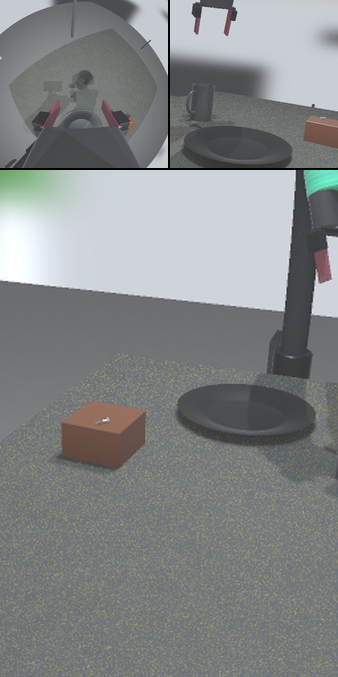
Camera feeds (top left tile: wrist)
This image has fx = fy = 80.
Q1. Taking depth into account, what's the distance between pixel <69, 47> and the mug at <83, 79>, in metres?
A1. 0.260 meters.

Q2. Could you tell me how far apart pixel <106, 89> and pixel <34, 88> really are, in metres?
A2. 0.440 meters.

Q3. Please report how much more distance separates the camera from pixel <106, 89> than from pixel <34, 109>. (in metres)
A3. 0.101 meters.

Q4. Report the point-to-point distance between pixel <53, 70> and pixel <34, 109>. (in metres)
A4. 0.256 meters.

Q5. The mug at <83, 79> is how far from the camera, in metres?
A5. 0.434 meters.

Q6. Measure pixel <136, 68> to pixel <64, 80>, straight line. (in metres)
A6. 0.612 meters.

